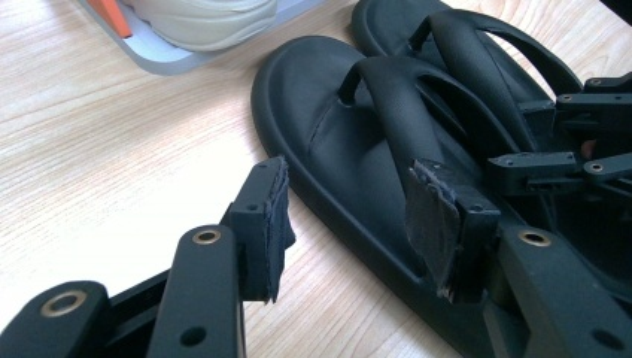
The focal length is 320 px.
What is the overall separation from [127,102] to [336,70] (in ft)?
0.442

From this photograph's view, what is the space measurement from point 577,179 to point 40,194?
0.908 feet

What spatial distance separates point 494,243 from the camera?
7.5 centimetres

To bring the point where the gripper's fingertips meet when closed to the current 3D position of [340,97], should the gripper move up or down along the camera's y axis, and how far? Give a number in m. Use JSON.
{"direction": "up", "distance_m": 0.056}

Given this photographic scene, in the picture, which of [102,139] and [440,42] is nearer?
[102,139]

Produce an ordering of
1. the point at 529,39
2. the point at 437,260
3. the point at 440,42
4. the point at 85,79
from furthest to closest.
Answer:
the point at 529,39 → the point at 440,42 → the point at 85,79 → the point at 437,260

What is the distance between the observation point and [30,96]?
0.182m

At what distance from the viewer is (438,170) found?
0.098 metres

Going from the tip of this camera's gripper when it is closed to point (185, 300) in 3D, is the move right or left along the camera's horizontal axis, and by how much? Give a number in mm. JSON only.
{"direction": "left", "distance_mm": 32}

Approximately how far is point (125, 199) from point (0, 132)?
7.4 cm

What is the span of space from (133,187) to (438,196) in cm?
16.0

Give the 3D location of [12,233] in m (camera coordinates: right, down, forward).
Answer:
(-0.145, 0.026, 0.153)

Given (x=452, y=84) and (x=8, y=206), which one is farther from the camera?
(x=452, y=84)

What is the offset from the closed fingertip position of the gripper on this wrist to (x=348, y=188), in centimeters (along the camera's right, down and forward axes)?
(0.9, 0.4, 7.8)

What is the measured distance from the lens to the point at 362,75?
7.26 inches

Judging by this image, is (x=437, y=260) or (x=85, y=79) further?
(x=85, y=79)

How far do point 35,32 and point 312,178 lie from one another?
0.195 meters

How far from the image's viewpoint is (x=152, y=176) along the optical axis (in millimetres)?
181

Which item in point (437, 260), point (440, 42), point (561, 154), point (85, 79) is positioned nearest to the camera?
point (437, 260)

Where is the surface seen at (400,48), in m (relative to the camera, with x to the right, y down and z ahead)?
(0.066, -0.103, 0.253)

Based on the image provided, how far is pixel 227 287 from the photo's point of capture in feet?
0.192

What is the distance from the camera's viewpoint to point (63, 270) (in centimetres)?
15.2

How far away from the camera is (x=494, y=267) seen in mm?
74

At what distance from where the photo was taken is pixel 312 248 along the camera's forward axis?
188 millimetres

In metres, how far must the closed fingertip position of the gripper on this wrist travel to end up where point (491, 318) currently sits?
0.058

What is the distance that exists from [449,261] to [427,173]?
0.028 m

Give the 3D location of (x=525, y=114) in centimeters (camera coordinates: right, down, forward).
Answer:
(13.2, -4.1, 20.2)
